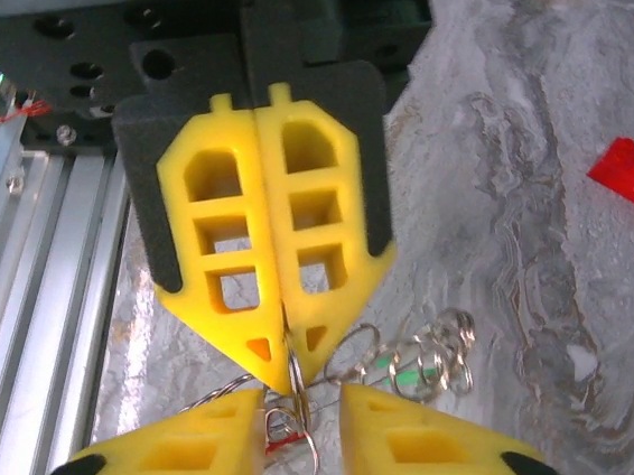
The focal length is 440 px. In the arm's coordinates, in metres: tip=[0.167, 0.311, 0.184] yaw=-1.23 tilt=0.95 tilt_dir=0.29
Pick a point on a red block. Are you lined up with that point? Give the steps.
Red block: at (624, 169)
Where the gripper would land if lowered straight down: (282, 455)
Error right in the image ≈ 0.247 m
Error up in the image ≈ 0.181 m
Image right, in the arm's axes = (cos(yaw), sin(yaw)) = (cos(-1.23), sin(-1.23)) = (0.334, -0.942)
Image up, in the arm's axes = (-sin(yaw), cos(yaw)) = (0.942, 0.334)
Move = error right · image right + error up · image up = 0.247 · (0.334, -0.942) + 0.181 · (0.942, 0.334) = (0.253, -0.172) m
Target = tip + move = (0.167, 0.311) + (0.253, -0.172) = (0.420, 0.139) m
Length of the move = √(0.253² + (-0.172)²) = 0.306 m
Lined up (within 0.02 m)? 0.306 ≥ 0.02, so no
